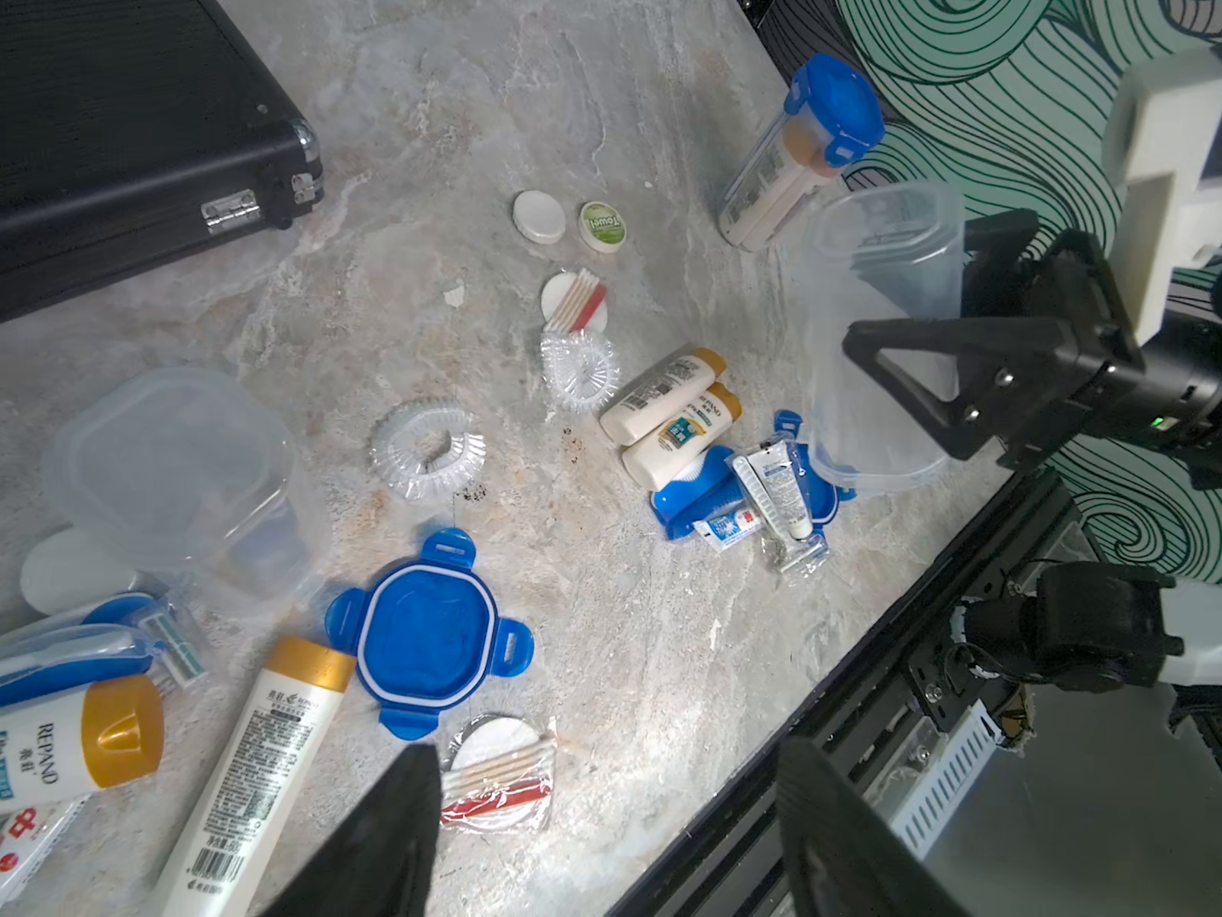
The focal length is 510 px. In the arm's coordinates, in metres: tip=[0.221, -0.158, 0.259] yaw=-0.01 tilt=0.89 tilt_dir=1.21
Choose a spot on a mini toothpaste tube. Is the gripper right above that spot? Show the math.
Mini toothpaste tube: at (729, 526)
Spot straight below the gripper: (447, 698)
Gap right in the image: about 0.219 m
Gap up in the image: about 0.119 m
Image right, in the arm's axes = (cos(yaw), sin(yaw)) = (cos(-0.01), sin(-0.01)) = (1.000, -0.010)
Image up, in the arm's axes = (-sin(yaw), cos(yaw)) = (0.010, 1.000)
Move = gap right * image right + gap up * image up = 0.219 * (1.000, -0.010) + 0.119 * (0.010, 1.000) = (0.220, 0.117) m
New position = tip + move = (0.221, -0.158) + (0.220, 0.117) = (0.441, -0.041) m
Length of the move = sqrt(0.220^2 + 0.117^2) = 0.249 m
Lined up (within 0.02 m)? 0.249 >= 0.02, so no
